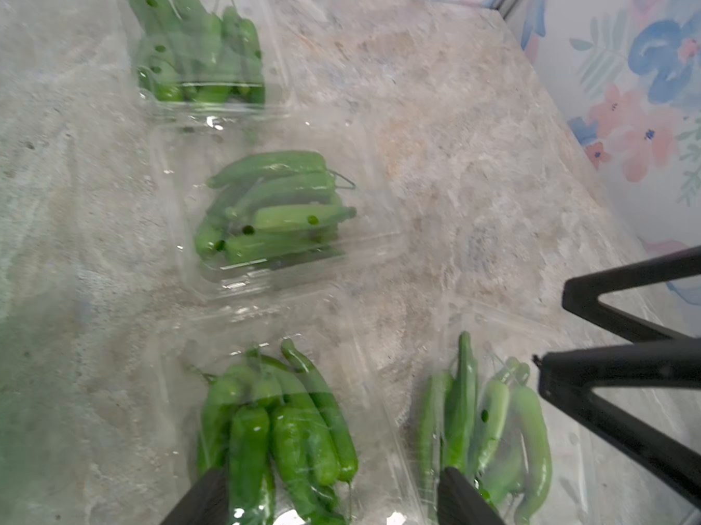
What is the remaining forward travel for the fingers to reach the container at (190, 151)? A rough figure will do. roughly 260 millimeters
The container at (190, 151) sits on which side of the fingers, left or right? left
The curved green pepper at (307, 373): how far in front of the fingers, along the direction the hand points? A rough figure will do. roughly 131 millimeters
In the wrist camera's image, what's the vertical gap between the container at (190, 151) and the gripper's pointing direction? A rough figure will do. 47 millimeters up
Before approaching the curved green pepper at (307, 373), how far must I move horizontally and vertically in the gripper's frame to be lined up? 18 millimeters to the left; 77 millimeters down
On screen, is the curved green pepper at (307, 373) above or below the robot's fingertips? above
